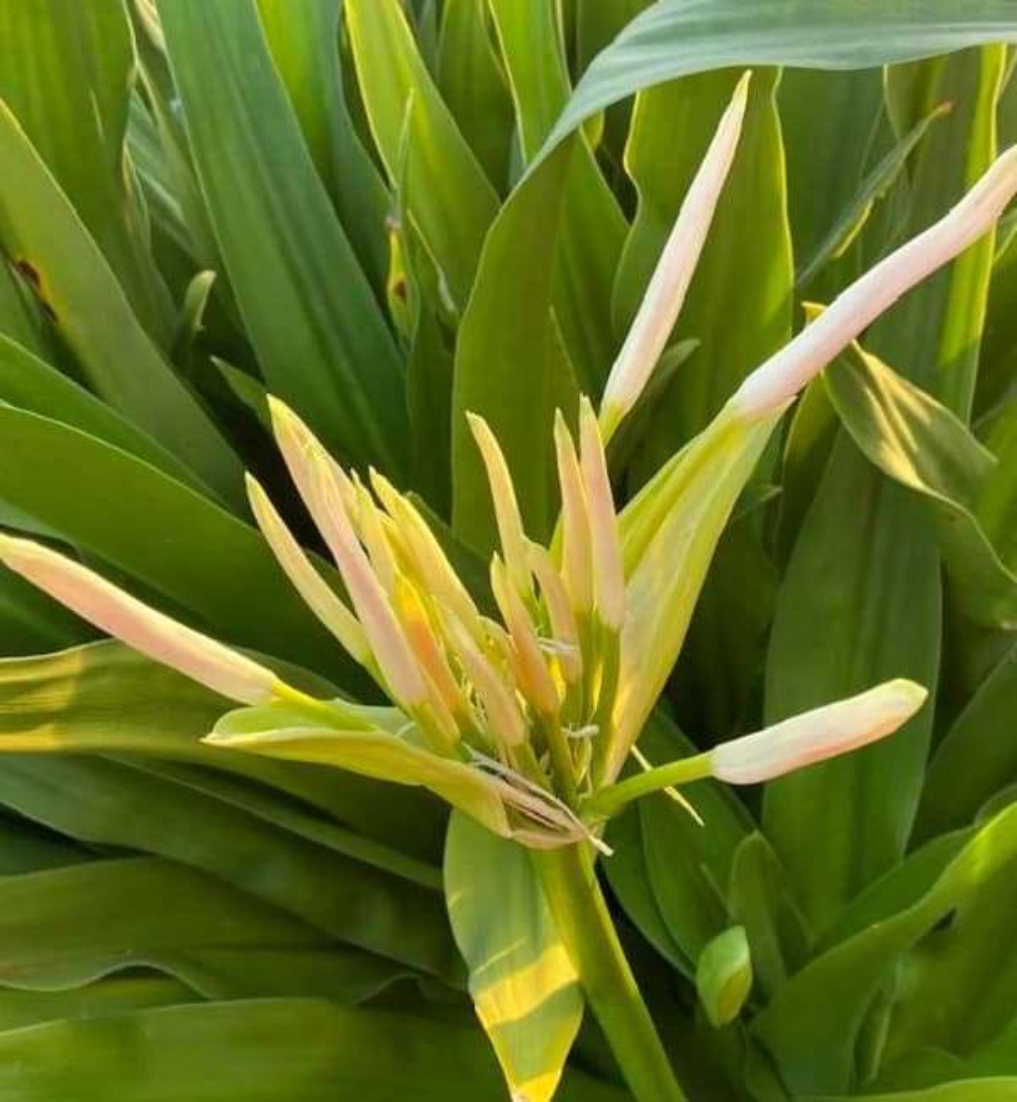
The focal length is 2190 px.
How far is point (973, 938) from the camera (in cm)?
64.3
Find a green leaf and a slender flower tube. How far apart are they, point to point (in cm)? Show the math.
Green leaf: at (880, 534), depth ≈ 69.7 cm
Slender flower tube: at (672, 270), depth ≈ 50.7 cm
Offset across the image ≈ 10.0 cm
Depth offset = 69.7 - 50.7 = 19.0 cm
Straight-line distance = sqrt(offset across the image^2 + depth offset^2) = sqrt(10.0^2 + 19.0^2) = 21.5 cm
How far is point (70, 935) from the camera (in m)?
0.65
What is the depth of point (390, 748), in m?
0.48
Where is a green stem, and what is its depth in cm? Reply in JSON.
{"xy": [605, 970], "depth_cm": 54.0}
